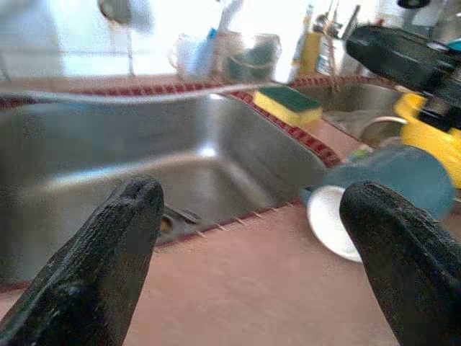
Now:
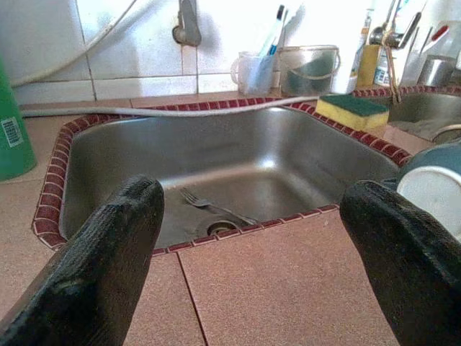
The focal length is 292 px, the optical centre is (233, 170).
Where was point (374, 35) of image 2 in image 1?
[317, 22]
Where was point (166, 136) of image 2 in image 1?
[93, 124]
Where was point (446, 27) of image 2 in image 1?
[382, 20]
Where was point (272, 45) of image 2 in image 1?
[212, 29]
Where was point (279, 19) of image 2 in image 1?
[218, 1]
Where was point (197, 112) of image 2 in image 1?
[129, 99]
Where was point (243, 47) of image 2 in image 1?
[181, 29]
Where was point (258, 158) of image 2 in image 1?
[197, 146]
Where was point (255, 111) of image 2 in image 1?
[194, 99]
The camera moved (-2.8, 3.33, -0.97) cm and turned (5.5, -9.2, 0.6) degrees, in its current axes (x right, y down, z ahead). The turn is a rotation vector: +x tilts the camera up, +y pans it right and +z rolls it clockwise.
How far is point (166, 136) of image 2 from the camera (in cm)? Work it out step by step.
Same point in image 1: (93, 124)
Lens distortion: small
Without the rotation = (93, 124) rotated by (-5.5, 9.2, -0.6) degrees = (148, 155)
Shift in y = 155 − 136 = 19 px
Pixels from centre = 155 − 170 = -15 px
Depth = (focal length × move down − pixels from centre × move ahead) ÷ shift = (292 × 3.33 − (-15) × (-0.97)) ÷ 19 = (972.36 − 14.55) ÷ 19 = 957.81 ÷ 19 = 50.4 cm
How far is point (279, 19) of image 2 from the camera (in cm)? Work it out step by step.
Same point in image 1: (218, 1)
Lens distortion: small
Without the rotation = (218, 1) rotated by (-5.5, 9.2, -0.6) degrees = (263, 36)
Shift in y = 36 − 19 = 17 px
Pixels from centre = 36 − 170 = -134 px
Depth = (focal length × move down − pixels from centre × move ahead) ÷ shift = (292 × 3.33 − (-134) × (-0.97)) ÷ 17 = (972.36 − 129.98) ÷ 17 = 842.38 ÷ 17 = 49.6 cm
